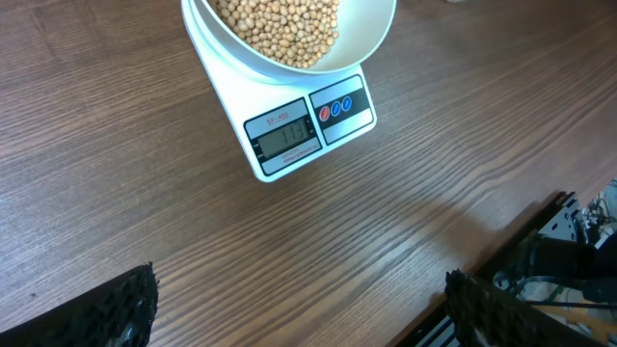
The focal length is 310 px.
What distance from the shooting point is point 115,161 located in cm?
25.5

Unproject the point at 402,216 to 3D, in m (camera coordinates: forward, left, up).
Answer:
(0.379, -0.113, -0.051)

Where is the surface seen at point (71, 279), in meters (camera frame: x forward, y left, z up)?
(0.241, 0.185, -0.082)

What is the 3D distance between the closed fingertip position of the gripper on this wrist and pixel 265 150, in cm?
20.6

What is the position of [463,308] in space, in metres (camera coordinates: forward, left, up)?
(0.092, -0.046, -0.040)

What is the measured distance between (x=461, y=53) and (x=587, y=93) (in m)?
0.324

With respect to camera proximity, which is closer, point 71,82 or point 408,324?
point 71,82

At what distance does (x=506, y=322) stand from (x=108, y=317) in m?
0.094

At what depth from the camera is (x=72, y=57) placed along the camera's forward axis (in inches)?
9.61

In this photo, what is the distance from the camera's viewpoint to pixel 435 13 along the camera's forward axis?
16.08 inches

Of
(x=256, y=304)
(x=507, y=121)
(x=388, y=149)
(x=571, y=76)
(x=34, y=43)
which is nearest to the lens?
(x=34, y=43)

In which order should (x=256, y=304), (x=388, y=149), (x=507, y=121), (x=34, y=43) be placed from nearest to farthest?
(x=34, y=43) < (x=256, y=304) < (x=388, y=149) < (x=507, y=121)

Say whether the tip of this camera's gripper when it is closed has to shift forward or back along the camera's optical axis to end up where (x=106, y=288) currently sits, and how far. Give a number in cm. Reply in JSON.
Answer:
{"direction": "back", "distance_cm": 2.0}

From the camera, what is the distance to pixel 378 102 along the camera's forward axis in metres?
0.367

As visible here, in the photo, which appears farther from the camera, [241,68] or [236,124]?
[236,124]

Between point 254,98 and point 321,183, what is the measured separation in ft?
0.370

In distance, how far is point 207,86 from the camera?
11.28 inches

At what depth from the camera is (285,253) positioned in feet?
1.038

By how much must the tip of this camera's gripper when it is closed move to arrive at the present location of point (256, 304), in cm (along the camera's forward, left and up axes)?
(20.8, 5.0, -9.2)

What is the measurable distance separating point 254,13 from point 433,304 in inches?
15.22

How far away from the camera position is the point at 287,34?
255 mm

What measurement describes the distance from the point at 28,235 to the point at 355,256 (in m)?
0.291

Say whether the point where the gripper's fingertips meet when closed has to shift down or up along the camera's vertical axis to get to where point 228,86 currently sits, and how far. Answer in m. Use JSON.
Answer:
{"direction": "up", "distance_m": 0.109}

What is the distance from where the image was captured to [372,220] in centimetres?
36.1

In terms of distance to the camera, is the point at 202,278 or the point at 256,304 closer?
the point at 202,278

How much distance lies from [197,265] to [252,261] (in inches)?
1.98

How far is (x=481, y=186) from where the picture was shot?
1.439 feet
